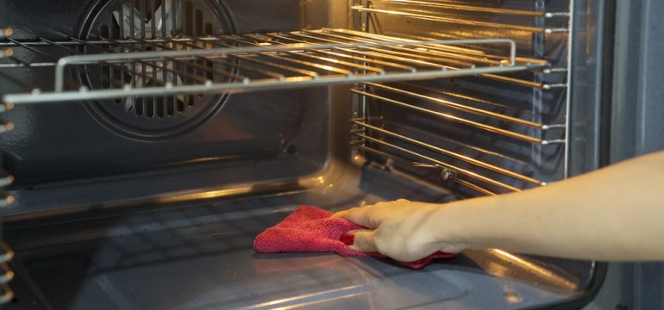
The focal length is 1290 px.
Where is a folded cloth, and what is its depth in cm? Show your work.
Pixel: (321, 237)
Edge pixels: (260, 233), (455, 256)
Span in the image = √((455 − 260)² + (256 − 233)²) = 196 px
Actual span ≈ 19.0 cm
Distance = focal length × actual span ÷ span in the image = 1290 × 19.0 ÷ 196 = 125.1 cm
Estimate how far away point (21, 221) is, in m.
1.30
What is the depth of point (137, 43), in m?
1.28
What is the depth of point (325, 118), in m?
1.46
